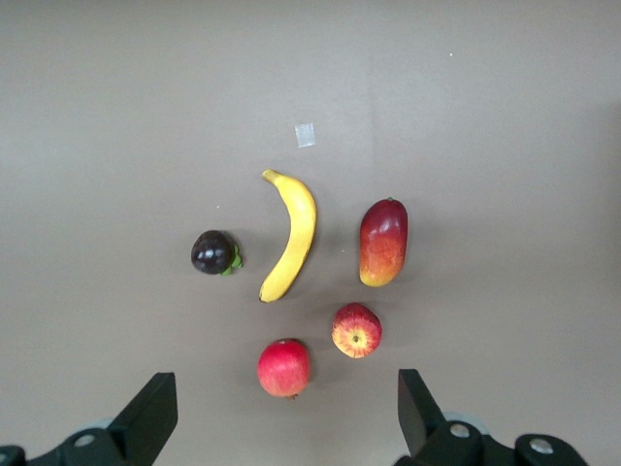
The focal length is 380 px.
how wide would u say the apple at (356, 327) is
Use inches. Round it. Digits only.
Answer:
3
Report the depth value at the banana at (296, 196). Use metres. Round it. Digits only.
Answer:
0.50
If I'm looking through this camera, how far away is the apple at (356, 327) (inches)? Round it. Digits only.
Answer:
20
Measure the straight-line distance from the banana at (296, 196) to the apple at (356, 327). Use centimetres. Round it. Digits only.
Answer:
19
